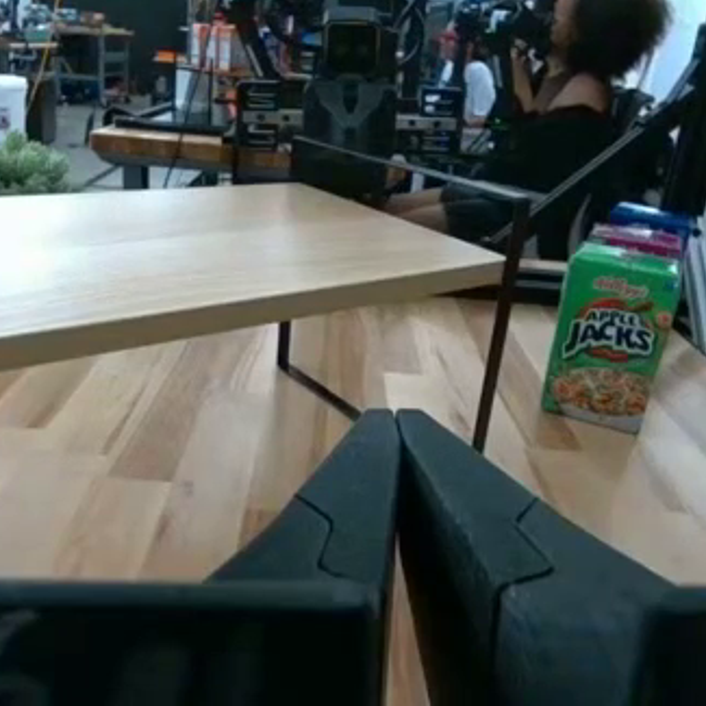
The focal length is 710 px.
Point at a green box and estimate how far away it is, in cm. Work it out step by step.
Position in the image: (609, 333)
Opposite edges: (588, 419), (631, 250)
Span in the image = √((631 − 588)² + (419 − 250)²) = 174 px
True span ≈ 12.8 cm
Depth = focal length × true span / span in the image = 710 × 12.8 / 174 = 52.2 cm
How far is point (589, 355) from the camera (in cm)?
50.9
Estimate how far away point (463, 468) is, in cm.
8.3
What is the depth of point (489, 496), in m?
0.075
